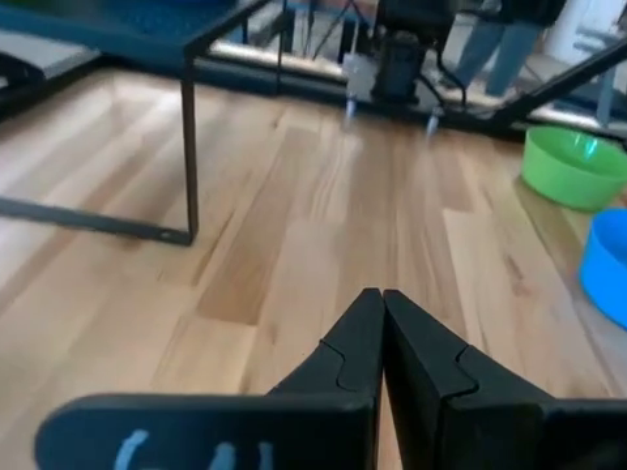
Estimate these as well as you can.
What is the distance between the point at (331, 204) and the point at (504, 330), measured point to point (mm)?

About 173 millimeters.

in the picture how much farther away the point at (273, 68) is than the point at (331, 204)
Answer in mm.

About 204 millimeters.

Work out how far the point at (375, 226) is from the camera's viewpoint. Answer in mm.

About 351 millimeters.

